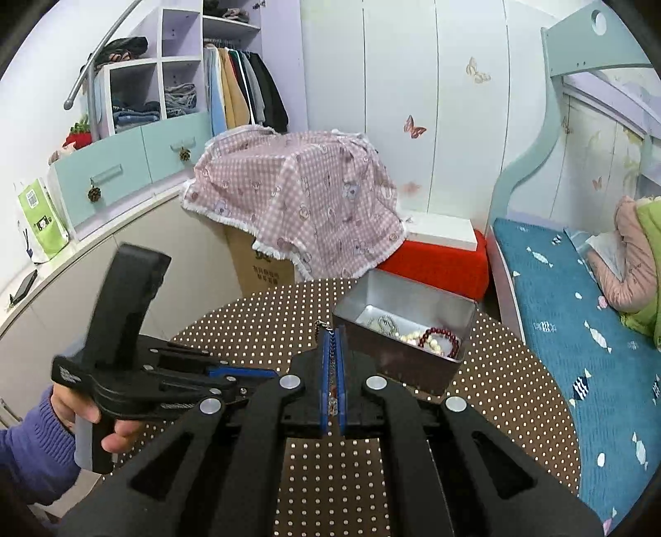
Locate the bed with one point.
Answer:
(557, 309)

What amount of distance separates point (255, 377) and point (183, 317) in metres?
0.95

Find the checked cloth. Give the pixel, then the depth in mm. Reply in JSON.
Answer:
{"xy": [310, 198], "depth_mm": 866}

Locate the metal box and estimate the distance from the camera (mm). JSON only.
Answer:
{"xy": [412, 297], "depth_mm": 306}

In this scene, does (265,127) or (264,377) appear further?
(265,127)

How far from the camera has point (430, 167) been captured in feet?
4.15

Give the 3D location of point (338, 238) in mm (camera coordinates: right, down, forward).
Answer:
(36, -133, 1100)

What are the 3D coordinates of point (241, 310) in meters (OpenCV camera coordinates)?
(-0.134, 0.062, 0.368)

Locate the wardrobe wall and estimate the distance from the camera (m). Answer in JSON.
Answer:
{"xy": [412, 103], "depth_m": 1.098}

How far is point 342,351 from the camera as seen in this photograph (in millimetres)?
100

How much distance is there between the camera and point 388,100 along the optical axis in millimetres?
1135

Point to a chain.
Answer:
(332, 371)

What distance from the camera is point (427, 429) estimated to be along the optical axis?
0.06m

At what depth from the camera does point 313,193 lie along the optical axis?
86.9 centimetres

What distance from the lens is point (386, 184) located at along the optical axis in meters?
1.19

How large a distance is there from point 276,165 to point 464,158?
102.2 centimetres

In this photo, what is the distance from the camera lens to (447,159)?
1202 millimetres

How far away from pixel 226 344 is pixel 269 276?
82.8 cm

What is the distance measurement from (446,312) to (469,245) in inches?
39.60

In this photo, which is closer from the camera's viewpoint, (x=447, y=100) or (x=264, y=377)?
(x=264, y=377)

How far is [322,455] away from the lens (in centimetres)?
19.4
